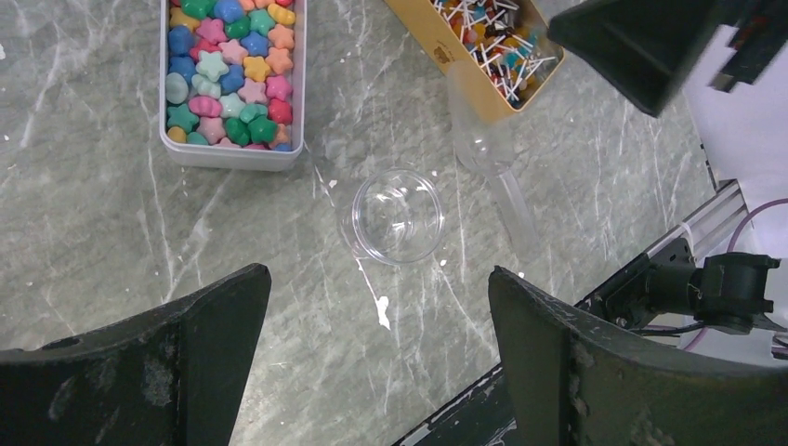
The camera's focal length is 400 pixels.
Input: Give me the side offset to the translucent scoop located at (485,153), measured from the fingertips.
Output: Best guess: 10.8 cm to the right.
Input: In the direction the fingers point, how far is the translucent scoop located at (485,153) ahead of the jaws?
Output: Approx. 27.1 cm.
